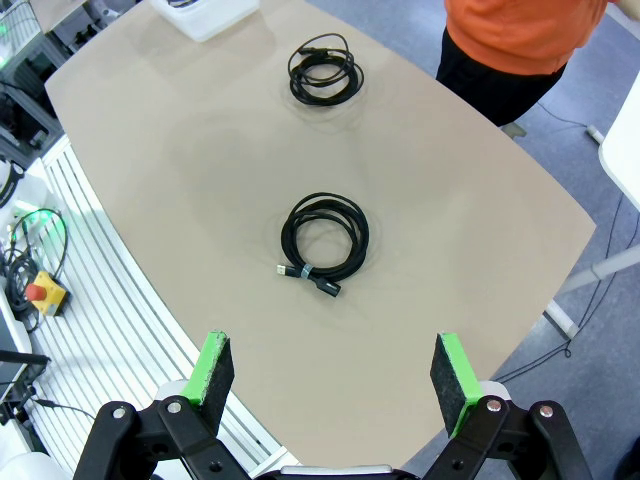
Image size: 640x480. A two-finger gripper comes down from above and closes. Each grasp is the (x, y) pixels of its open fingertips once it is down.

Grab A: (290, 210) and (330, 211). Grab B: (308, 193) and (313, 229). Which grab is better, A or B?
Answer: B

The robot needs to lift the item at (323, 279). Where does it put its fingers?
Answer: [[340, 237], [374, 229]]

